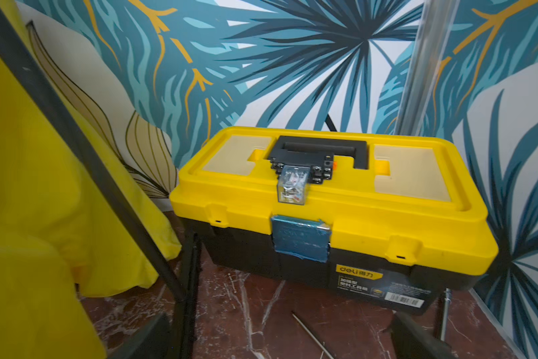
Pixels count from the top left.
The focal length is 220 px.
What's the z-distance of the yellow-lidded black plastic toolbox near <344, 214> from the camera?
Close to 23.0 cm.
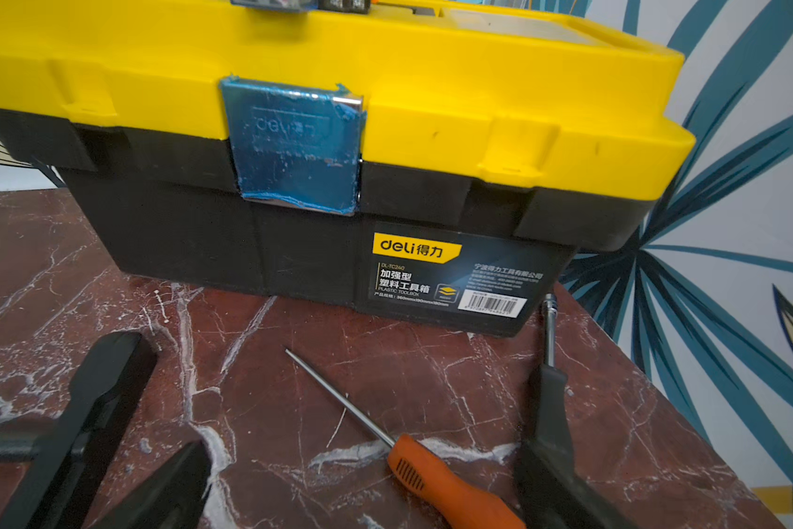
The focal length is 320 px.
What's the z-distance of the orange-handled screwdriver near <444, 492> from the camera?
Close to 15.9 cm.
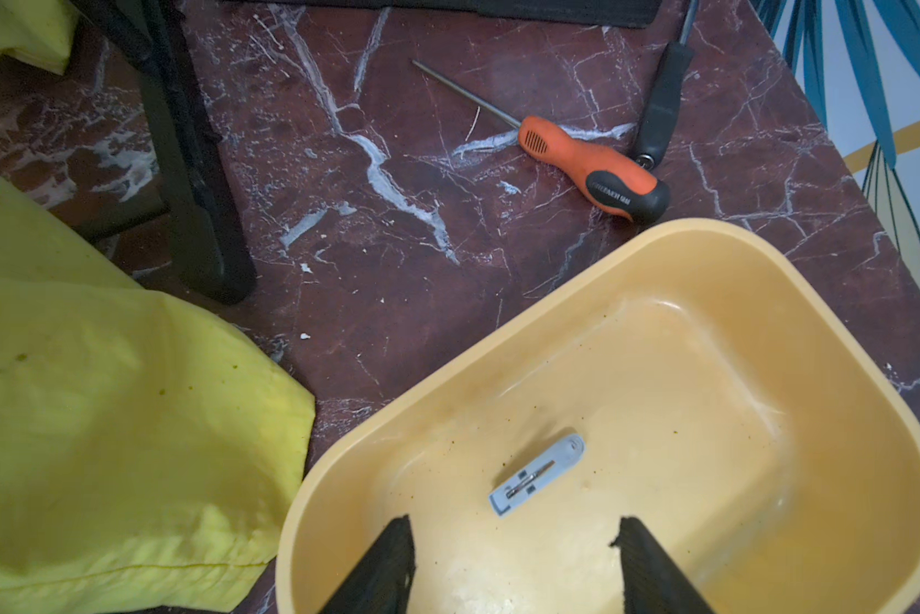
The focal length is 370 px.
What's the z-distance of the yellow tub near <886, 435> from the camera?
Close to 15.8 cm.
